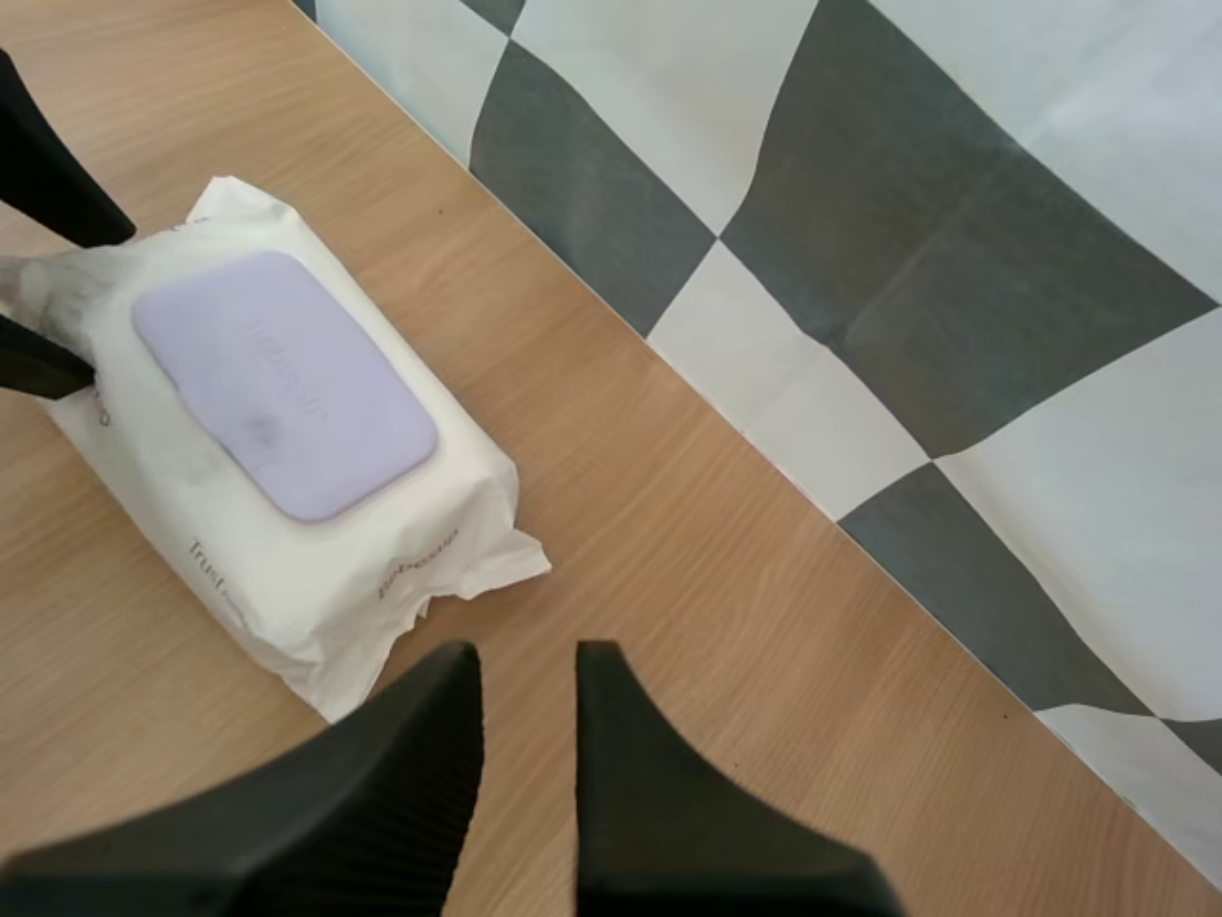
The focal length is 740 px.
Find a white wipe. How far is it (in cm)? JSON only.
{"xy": [316, 597], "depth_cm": 25.7}
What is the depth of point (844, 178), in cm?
28.8
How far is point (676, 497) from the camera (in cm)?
40.5
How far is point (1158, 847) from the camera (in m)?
0.414
